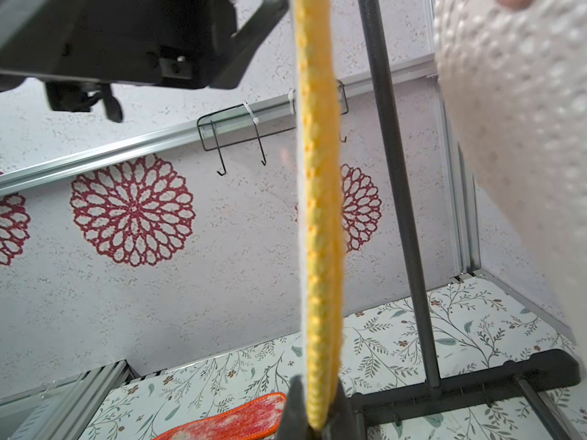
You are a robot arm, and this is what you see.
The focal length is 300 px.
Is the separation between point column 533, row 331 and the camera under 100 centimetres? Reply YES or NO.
YES
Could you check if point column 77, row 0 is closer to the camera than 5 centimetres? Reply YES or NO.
NO
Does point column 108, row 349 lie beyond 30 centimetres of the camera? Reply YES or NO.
YES
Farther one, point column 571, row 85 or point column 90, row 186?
Point column 90, row 186
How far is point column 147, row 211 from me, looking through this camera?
58.0 centimetres
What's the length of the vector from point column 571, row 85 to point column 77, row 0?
16.2 centimetres
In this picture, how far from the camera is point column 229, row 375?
50.8 centimetres
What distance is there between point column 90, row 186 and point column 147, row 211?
10.0 centimetres
